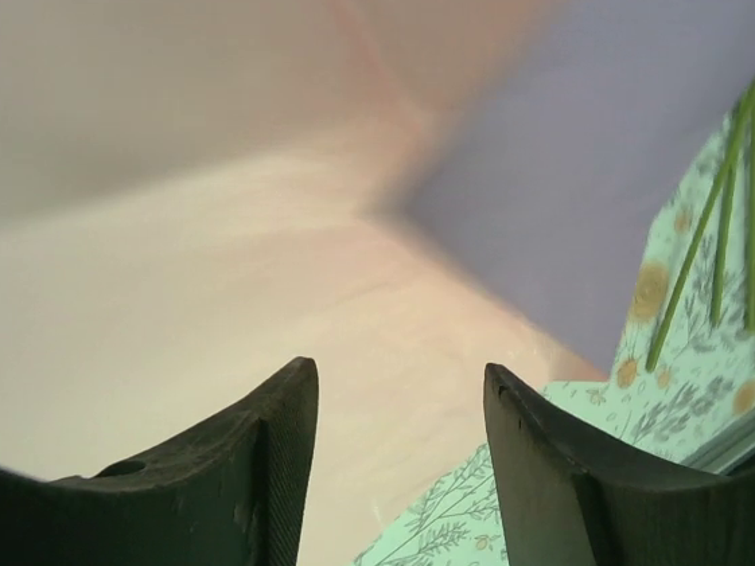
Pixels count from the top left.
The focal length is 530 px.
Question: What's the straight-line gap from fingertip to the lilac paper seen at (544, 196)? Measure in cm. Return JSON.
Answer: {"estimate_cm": 18}

